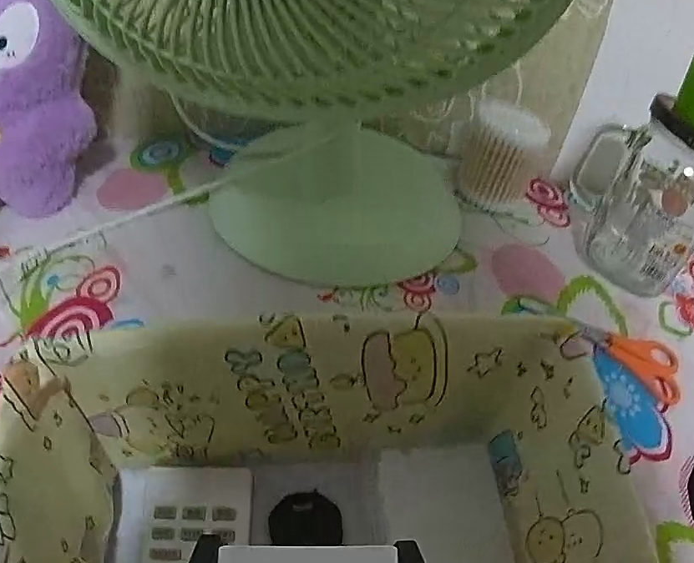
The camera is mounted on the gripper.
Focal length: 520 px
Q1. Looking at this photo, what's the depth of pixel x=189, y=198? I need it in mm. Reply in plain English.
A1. Depth: 353 mm.

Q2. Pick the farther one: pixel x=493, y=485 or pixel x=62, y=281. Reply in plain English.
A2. Pixel x=62, y=281.

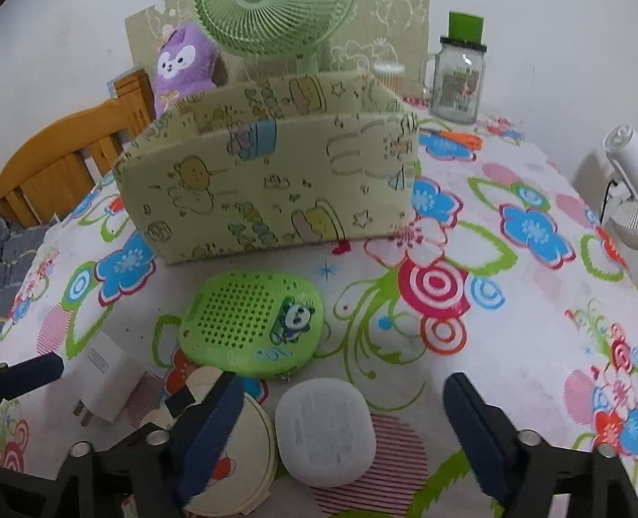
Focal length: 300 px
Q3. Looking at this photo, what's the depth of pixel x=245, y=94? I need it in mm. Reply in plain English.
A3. Depth: 261 mm.

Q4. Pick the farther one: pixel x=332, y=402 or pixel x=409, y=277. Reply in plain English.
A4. Pixel x=409, y=277.

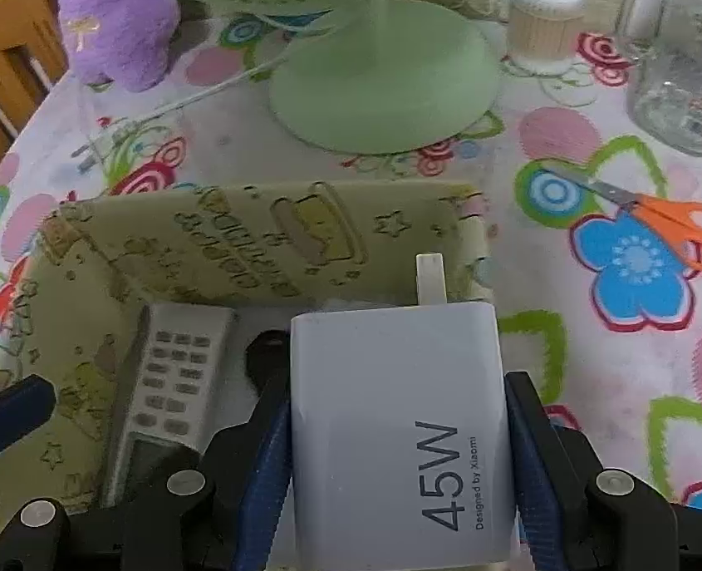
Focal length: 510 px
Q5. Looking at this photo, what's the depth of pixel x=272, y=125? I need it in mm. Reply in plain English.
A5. Depth: 355 mm.

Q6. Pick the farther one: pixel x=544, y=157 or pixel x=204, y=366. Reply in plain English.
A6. Pixel x=544, y=157.

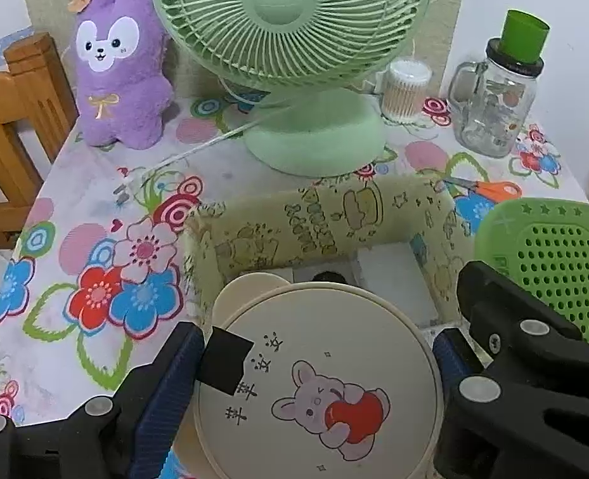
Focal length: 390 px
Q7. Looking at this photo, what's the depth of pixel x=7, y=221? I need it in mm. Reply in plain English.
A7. Depth: 648 mm.

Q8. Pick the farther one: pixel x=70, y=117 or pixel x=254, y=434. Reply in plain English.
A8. Pixel x=70, y=117.

